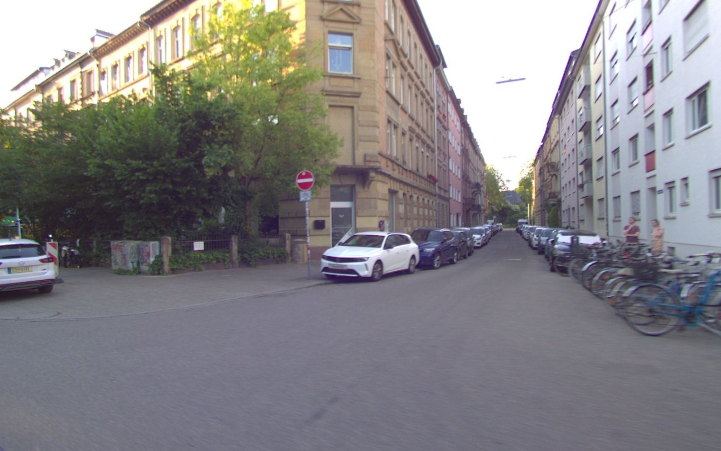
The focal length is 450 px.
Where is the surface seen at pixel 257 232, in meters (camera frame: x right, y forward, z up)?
(-4.76, 20.91, -0.34)

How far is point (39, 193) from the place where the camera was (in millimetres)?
19422

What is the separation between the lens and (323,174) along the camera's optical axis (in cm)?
1664

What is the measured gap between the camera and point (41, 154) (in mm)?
19654

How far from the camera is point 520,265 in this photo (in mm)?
18789

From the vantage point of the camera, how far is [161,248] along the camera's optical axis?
49.0 feet

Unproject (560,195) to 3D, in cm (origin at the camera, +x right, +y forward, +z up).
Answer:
(2462, 5657, 352)

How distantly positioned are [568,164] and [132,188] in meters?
45.5

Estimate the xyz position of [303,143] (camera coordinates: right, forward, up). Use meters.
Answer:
(-2.42, 19.33, 3.42)

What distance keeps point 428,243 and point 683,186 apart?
9490 millimetres

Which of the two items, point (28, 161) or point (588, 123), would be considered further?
point (588, 123)

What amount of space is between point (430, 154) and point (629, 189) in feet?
50.0

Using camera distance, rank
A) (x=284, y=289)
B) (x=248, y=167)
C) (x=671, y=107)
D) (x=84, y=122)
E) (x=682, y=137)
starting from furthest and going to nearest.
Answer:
(x=84, y=122) > (x=671, y=107) > (x=682, y=137) > (x=248, y=167) > (x=284, y=289)

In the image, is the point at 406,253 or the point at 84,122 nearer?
the point at 406,253

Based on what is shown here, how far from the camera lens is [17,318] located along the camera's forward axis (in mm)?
8801

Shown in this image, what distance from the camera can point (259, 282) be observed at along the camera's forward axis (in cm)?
1367

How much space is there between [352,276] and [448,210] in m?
34.8

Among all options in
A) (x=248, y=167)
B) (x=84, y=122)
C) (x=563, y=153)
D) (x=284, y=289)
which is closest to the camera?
(x=284, y=289)

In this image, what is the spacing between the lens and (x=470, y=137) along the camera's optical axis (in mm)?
71018

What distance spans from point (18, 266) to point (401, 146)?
1961 centimetres

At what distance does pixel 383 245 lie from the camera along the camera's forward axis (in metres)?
14.2

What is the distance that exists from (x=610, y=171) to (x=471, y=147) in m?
49.1

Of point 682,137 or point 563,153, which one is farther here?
point 563,153
